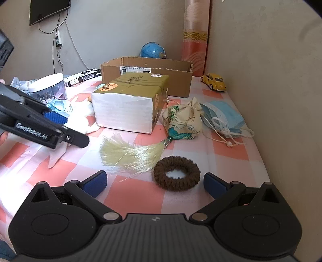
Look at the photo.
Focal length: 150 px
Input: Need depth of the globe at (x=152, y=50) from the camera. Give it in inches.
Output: 39.5
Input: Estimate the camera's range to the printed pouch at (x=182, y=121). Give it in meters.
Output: 0.204
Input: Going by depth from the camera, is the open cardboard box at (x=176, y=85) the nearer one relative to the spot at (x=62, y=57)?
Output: yep
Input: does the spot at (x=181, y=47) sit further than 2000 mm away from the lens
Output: nope
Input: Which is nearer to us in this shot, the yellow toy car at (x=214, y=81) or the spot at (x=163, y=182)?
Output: spot at (x=163, y=182)
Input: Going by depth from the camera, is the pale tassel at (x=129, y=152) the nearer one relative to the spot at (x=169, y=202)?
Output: nope
